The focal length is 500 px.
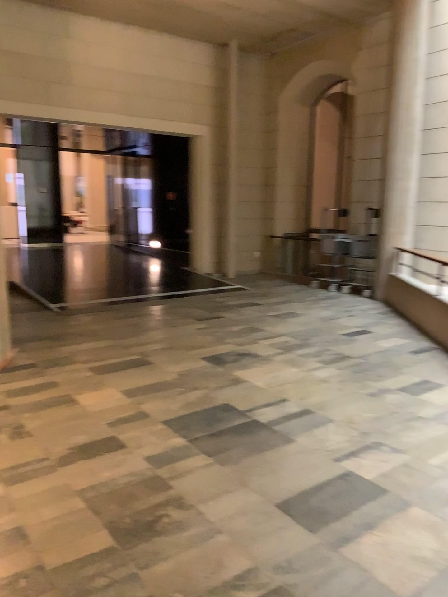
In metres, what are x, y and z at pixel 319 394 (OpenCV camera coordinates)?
(0.77, 0.80, 4.07)

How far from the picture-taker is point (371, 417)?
3627 millimetres

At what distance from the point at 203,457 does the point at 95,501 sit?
0.71 metres

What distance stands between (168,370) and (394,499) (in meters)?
2.47

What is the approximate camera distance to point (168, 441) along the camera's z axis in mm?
3250

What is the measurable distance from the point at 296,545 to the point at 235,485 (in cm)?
56

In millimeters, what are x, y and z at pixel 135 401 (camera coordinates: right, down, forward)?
(-702, 818, 3900)

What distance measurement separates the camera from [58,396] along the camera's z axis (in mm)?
3947

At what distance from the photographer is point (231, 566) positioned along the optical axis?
6.95ft

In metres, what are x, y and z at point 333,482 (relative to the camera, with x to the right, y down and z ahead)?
(0.60, 1.03, 2.76)

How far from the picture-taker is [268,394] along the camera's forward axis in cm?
407

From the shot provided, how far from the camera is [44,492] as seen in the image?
2658 millimetres

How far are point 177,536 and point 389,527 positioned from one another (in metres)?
1.01

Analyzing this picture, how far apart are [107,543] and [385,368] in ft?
10.5

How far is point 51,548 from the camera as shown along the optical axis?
88.0 inches

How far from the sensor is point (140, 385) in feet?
13.9

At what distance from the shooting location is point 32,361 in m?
4.74
